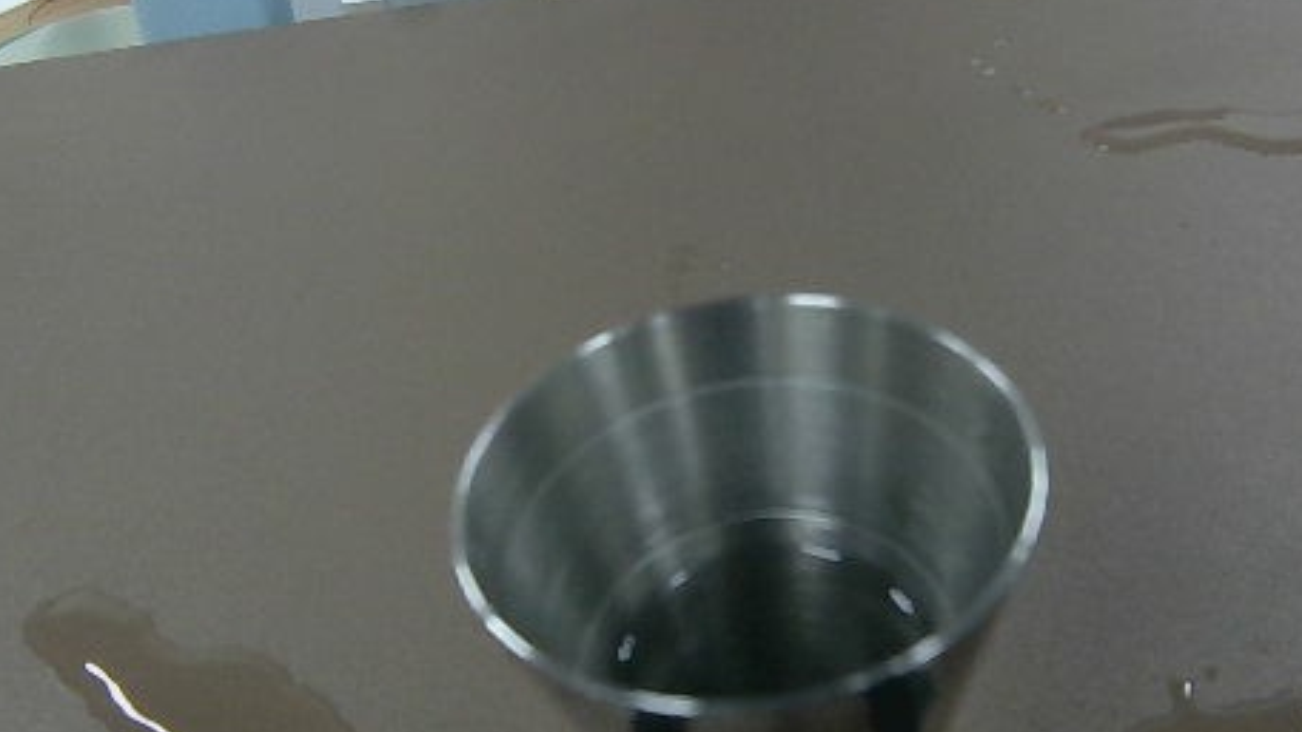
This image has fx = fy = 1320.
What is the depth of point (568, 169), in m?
0.396
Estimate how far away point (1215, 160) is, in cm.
36.4
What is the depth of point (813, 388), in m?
0.128
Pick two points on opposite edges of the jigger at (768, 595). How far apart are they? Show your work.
Actual size ≈ 4.5 cm
Edge pixels: (464, 464), (964, 680)
Apparent size = sqrt((964 - 464)^2 + (680 - 464)^2) = 545 px
